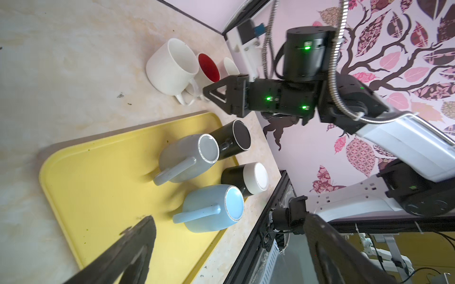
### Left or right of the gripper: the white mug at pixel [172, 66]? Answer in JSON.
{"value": "left"}

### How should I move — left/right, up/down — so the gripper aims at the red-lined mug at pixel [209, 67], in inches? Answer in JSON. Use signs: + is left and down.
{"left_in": 2.3, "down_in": -1.8}

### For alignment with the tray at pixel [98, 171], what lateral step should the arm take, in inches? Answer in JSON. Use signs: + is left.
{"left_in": 7.6}

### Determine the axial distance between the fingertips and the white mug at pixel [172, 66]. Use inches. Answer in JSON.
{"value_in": 11.3}

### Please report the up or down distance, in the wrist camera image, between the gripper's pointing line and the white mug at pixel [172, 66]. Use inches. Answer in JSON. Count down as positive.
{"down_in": -2.4}

